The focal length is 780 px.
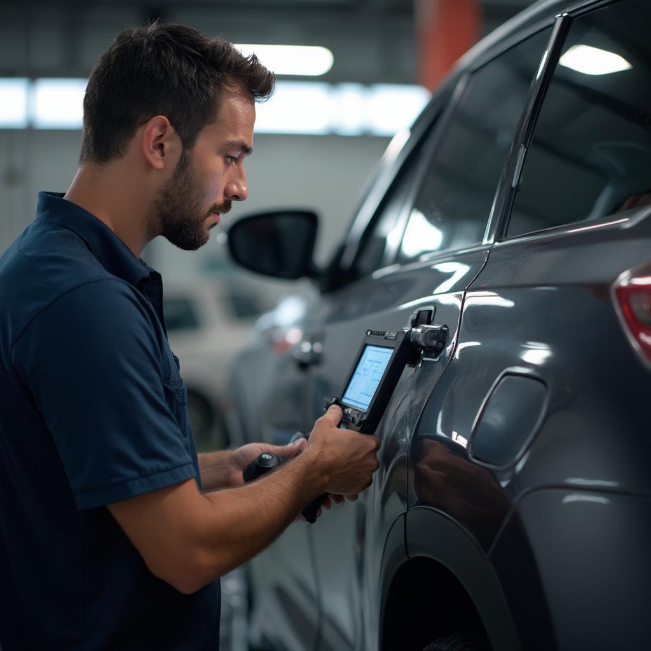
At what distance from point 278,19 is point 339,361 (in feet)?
40.1

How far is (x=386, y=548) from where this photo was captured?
4.17 ft

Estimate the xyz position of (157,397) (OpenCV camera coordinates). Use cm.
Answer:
(-23, 10, 109)

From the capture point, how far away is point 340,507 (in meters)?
1.61

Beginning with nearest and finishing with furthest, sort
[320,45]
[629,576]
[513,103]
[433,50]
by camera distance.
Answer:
[629,576], [513,103], [433,50], [320,45]

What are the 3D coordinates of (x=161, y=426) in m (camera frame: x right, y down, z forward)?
(-0.23, 0.14, 1.08)

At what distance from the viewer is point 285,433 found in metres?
2.14

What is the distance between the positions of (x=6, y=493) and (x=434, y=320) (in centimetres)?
71

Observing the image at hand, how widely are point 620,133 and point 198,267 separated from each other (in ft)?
42.0

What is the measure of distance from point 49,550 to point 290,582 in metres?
1.17

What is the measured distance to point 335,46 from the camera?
1334 centimetres

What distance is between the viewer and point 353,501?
4.81 ft

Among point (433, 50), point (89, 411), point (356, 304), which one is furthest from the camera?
point (433, 50)

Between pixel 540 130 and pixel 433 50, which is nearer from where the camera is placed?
pixel 540 130

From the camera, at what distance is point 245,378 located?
293 centimetres

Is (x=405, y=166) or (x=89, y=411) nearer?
(x=89, y=411)

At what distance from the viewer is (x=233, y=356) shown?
7266mm

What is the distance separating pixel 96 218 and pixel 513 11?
42.8 ft

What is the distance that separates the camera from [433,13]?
28.0 feet

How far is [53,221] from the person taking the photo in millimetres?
1226

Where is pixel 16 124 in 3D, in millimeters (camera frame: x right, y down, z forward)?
(-5169, -3359, 13141)

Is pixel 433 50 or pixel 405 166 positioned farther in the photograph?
pixel 433 50

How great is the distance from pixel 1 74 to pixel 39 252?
13.3m
